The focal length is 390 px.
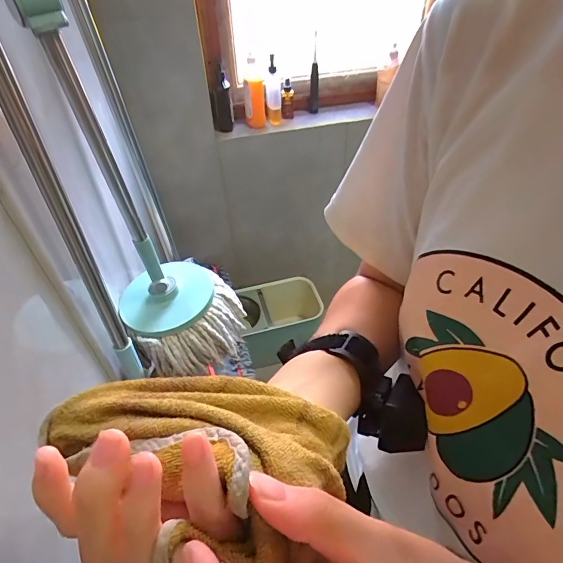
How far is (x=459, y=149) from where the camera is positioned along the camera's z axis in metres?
0.22

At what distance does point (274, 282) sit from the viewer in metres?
1.71

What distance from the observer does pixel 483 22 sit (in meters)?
0.20

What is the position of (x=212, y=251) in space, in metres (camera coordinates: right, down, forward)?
(-0.267, -0.115, 1.523)

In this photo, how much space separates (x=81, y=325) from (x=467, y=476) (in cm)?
44.9

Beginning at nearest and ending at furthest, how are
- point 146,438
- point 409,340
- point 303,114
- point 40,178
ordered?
point 146,438
point 409,340
point 40,178
point 303,114

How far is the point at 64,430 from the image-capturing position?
199 millimetres

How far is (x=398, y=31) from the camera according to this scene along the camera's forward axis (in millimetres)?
1317

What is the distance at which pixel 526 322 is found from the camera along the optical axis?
0.20 meters

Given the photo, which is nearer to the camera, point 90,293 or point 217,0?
point 90,293

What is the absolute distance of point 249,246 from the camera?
1.57 meters

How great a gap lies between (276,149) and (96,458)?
1.32 meters

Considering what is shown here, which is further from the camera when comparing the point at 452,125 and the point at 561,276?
the point at 452,125

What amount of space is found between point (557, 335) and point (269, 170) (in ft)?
4.28

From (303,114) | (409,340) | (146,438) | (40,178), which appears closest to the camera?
(146,438)

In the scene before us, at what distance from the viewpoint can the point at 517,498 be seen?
0.655ft

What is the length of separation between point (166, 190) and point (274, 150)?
0.39m

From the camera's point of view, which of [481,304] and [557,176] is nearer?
[557,176]

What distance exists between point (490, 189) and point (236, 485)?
188 mm

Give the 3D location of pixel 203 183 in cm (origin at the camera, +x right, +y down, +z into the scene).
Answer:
(-26.8, -33.8, 136.2)

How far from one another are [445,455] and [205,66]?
49.81 inches

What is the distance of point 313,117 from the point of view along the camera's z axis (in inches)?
54.20

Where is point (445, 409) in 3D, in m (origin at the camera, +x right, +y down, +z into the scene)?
(0.098, 0.076, 0.235)
